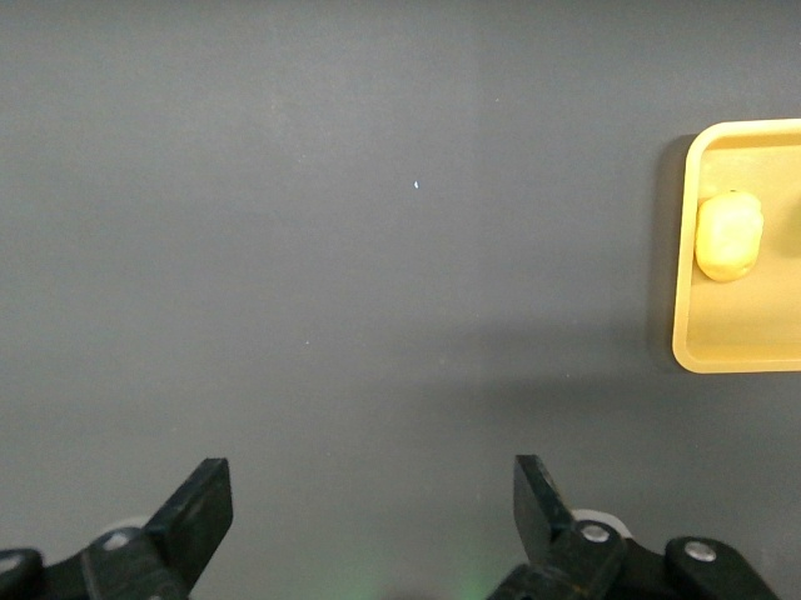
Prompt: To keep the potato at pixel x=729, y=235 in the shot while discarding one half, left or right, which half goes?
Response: left

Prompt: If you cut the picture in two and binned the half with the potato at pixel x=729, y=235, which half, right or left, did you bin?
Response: right

